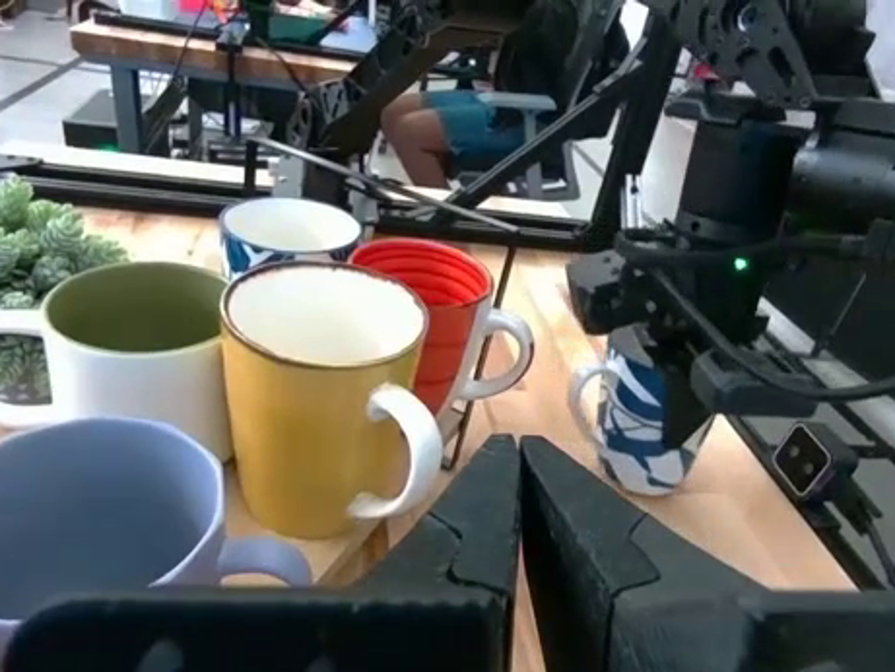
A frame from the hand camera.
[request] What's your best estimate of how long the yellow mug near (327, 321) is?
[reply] Estimated 13.7 centimetres.
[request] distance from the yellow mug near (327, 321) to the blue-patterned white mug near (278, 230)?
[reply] The distance is about 11.3 centimetres.
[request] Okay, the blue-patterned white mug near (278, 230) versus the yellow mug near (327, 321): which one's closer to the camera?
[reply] The nearer one is the yellow mug.
